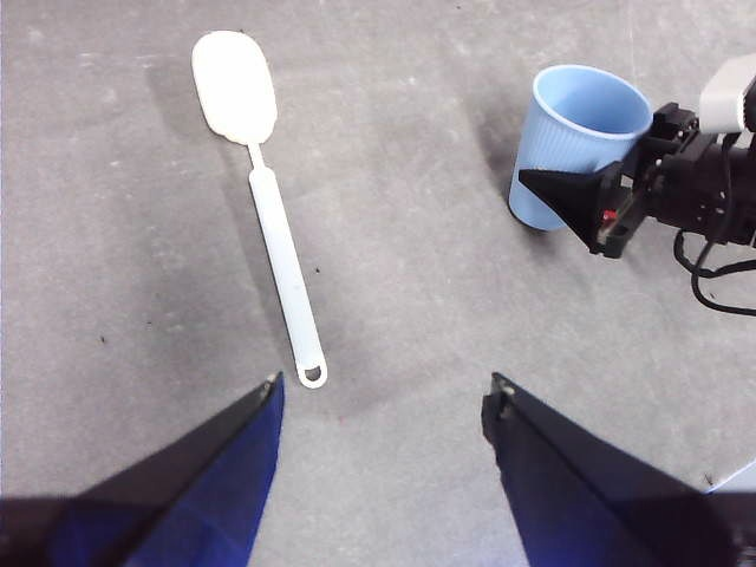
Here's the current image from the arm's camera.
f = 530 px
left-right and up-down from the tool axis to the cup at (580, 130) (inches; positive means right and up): (+5.0, +1.6)
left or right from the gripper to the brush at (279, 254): left
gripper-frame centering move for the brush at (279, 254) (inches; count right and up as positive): (-3.0, -1.6)
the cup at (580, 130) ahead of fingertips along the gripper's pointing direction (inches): 10.5
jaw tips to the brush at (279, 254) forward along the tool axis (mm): 257
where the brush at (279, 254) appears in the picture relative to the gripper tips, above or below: above
